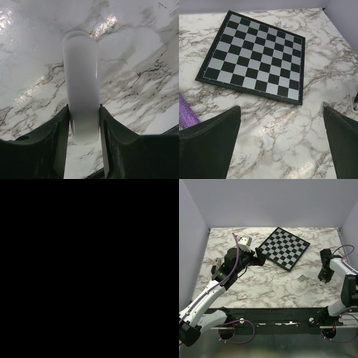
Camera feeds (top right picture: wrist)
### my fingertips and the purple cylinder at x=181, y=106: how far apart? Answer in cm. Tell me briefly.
Approximately 31.0 centimetres.

